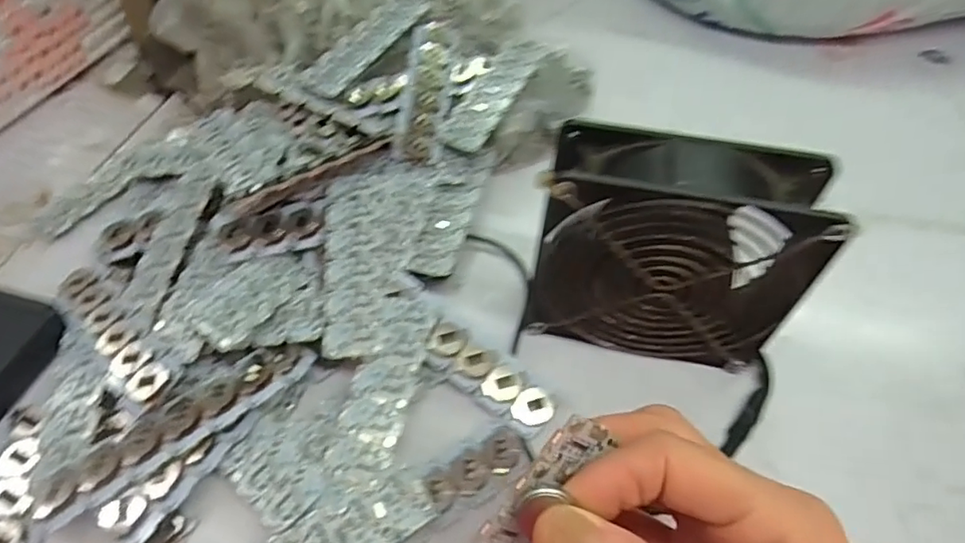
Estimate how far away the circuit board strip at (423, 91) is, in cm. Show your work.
Opposite edges: (436, 21), (412, 161)
True size ≈ 9.3 cm
Size in the image = √((436 − 412)² + (161 − 21)²) = 142 px
Focal length ≈ 580 px
Distance from the camera = focal length × true size / size in the image = 580 × 9.3 / 142 = 38.0 cm
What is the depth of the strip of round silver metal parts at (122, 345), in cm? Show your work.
Opposite edges: (68, 275), (155, 399)
True size ≈ 7.6 cm
Size in the image = √((155 − 68)² + (399 − 275)²) = 151 px
Distance from the camera = focal length × true size / size in the image = 580 × 7.6 / 151 = 29.2 cm
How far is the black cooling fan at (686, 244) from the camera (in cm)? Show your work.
Opposite edges: (543, 185), (853, 232)
True size ≈ 15.2 cm
Size in the image = √((853 − 543)² + (232 − 185)²) = 314 px
Distance from the camera = focal length × true size / size in the image = 580 × 15.2 / 314 = 28.1 cm
